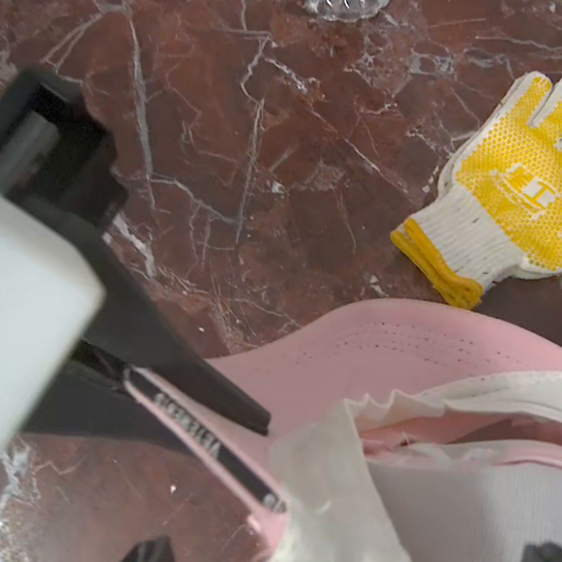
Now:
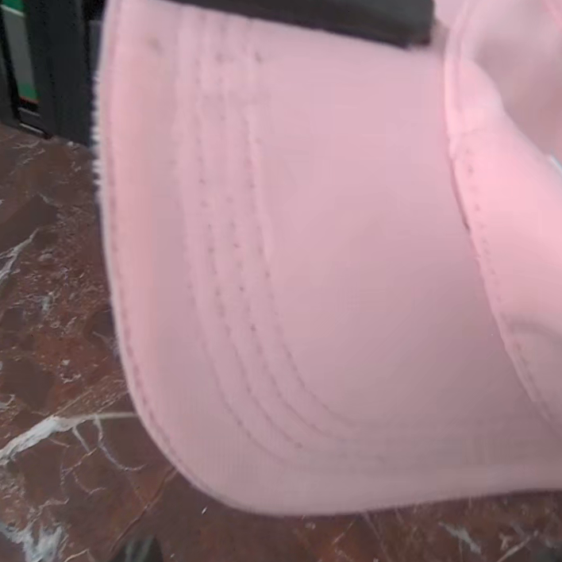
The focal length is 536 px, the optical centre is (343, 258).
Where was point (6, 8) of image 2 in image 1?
moved
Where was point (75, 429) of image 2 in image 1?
hidden
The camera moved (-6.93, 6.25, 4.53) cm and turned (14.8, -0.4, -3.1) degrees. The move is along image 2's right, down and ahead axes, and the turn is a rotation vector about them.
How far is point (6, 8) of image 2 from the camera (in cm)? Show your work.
Same point in image 1: it moved, so can't triangulate
Depth by eye ≈ 11.8 cm
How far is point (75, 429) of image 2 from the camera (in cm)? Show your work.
Same point in image 1: hidden, so can't triangulate
Depth by eye ≈ 28.9 cm
